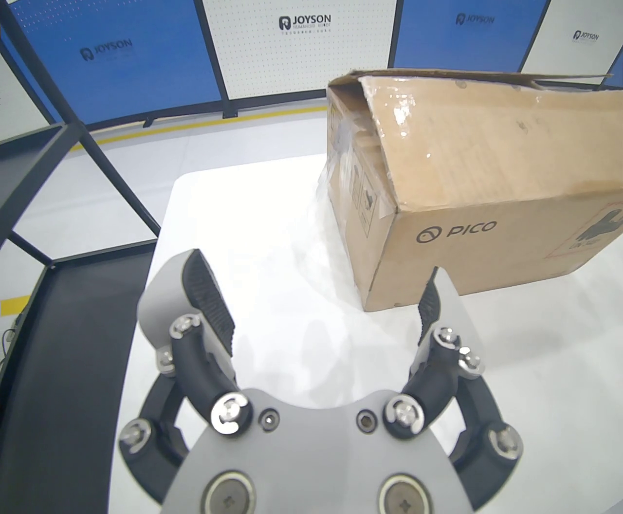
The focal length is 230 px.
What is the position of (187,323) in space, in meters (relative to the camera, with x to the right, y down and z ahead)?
(-0.045, 0.023, 0.079)

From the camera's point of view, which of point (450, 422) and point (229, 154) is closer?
point (450, 422)

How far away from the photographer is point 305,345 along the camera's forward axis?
10.16 inches

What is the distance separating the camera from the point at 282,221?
372 millimetres

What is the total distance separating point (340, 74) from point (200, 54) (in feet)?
3.704

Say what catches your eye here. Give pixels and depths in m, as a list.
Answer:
- box (482, 185): 0.161 m

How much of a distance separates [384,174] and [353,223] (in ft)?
0.307

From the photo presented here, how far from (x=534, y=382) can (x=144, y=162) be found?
2.106 meters

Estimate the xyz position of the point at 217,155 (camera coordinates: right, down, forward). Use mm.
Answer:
(-700, -715, 1605)

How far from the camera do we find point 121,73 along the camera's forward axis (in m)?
1.562

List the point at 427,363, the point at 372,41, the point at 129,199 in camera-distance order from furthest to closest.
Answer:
the point at 372,41, the point at 129,199, the point at 427,363

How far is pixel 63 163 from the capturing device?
1.556 m

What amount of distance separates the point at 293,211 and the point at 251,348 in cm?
22.2

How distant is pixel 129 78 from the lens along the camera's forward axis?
1596 mm

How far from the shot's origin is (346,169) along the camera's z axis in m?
0.251

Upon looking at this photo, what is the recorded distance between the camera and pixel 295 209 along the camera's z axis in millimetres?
388

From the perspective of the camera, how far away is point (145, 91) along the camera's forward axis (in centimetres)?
169.1

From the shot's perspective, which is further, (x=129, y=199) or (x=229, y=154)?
(x=229, y=154)
